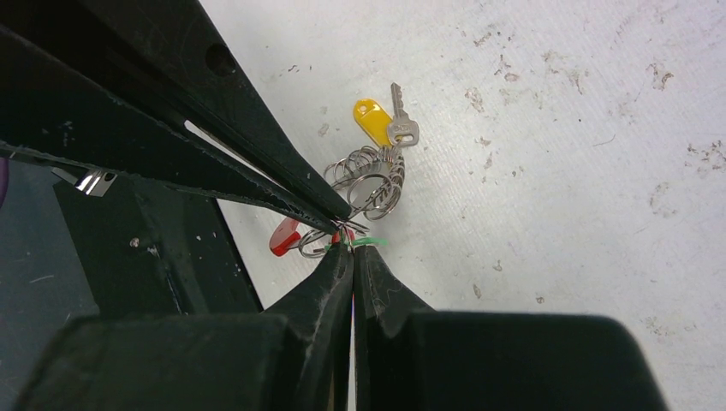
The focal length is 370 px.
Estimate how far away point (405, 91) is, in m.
0.299
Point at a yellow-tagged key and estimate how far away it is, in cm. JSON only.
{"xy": [371, 117], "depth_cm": 30.0}
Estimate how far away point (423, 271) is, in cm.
28.2
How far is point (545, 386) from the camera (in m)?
0.030
